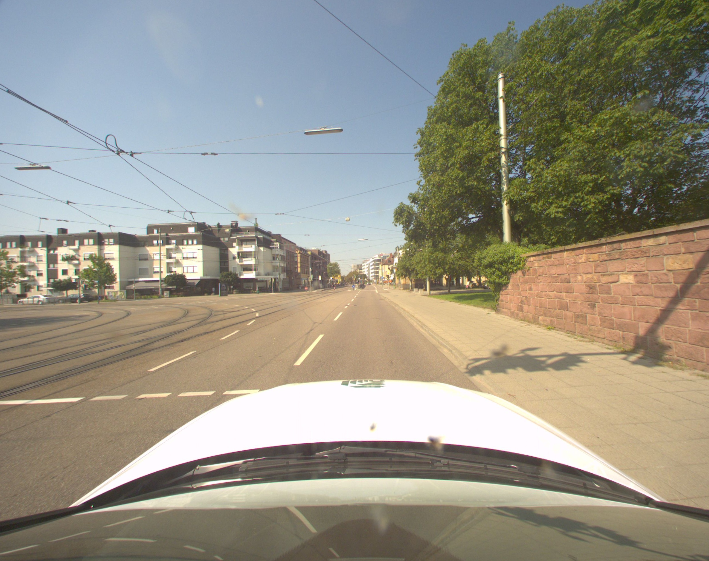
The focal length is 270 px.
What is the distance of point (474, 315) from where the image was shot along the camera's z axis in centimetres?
946

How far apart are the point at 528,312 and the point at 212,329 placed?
11.0 m

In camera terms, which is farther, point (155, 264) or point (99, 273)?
point (155, 264)

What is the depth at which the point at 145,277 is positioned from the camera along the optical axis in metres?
53.3

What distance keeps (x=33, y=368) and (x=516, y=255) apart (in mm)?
12309

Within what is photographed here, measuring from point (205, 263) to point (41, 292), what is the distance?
97.7ft

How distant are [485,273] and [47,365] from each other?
12452 millimetres

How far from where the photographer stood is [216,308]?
20.0m

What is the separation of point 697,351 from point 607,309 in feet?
4.99

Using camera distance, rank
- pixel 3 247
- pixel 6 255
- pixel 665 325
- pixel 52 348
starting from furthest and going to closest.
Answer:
pixel 3 247
pixel 6 255
pixel 52 348
pixel 665 325

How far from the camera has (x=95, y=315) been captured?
1835 cm

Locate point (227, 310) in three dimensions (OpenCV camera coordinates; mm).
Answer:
(-8826, 2099, 17760)

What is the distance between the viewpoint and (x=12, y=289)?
50145 mm

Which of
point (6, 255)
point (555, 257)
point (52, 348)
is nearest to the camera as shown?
point (555, 257)

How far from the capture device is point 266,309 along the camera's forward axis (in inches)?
708

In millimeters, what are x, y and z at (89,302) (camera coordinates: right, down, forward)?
(-41980, 3631, 41197)

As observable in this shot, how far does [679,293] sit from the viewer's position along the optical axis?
4.02 m

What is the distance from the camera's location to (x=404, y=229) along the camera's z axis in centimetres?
1705

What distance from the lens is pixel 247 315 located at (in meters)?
14.3

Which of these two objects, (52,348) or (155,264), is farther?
(155,264)

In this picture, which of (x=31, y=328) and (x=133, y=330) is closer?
(x=133, y=330)

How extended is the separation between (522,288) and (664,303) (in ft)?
13.0

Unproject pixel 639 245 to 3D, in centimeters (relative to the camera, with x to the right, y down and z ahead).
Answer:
(485, -56, 458)
